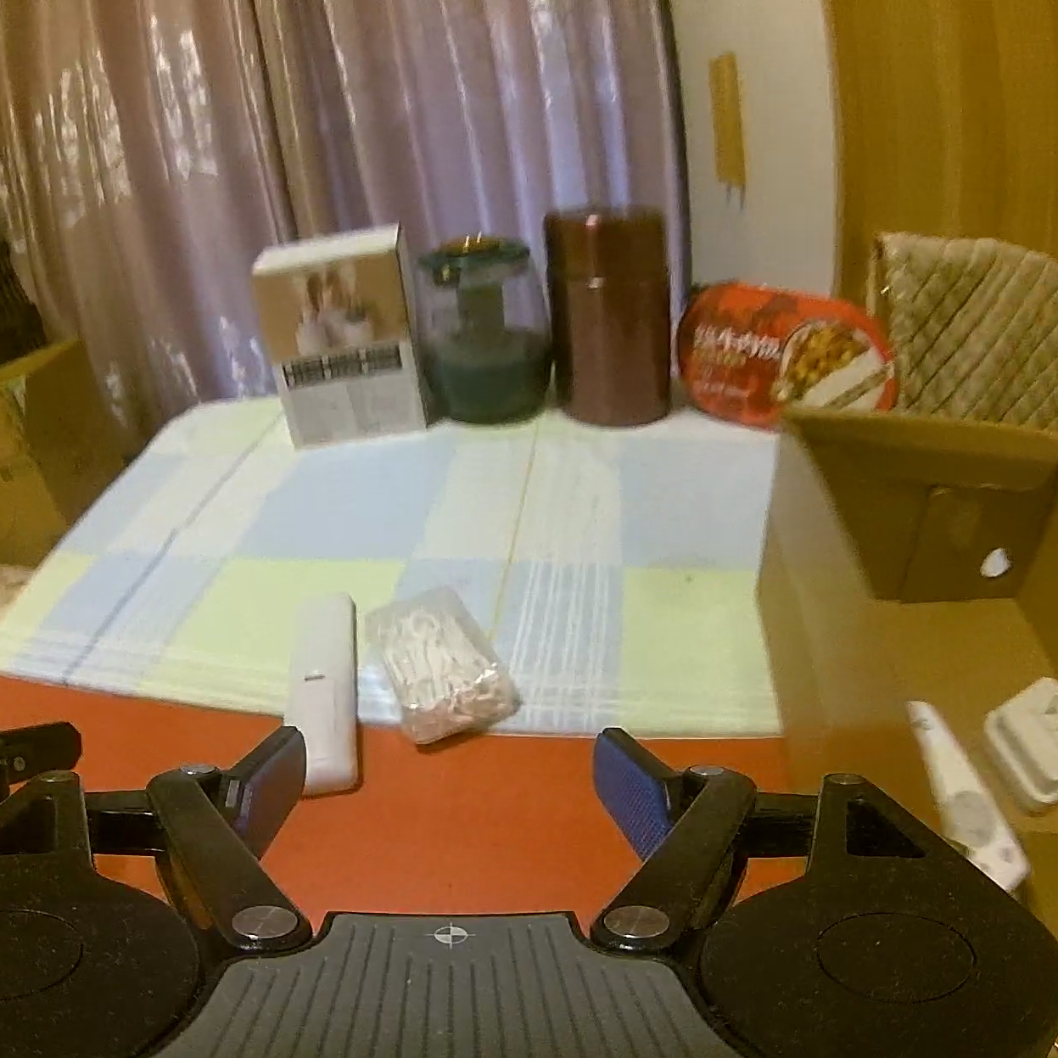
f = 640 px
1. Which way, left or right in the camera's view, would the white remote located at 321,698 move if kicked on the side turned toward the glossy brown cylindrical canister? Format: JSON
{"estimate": "left"}
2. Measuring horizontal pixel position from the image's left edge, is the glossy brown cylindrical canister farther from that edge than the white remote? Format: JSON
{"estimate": "yes"}
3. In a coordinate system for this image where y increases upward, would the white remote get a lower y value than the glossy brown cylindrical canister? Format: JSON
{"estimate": "yes"}
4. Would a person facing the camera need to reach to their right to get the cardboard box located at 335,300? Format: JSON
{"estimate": "yes"}
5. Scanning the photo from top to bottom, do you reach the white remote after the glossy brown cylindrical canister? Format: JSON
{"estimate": "yes"}
